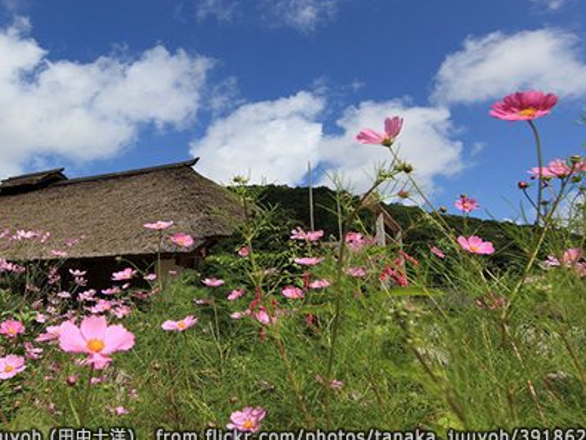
How far off is the magenta cosmos flower @ (95, 340) from whoever took this picture?

23.8 in

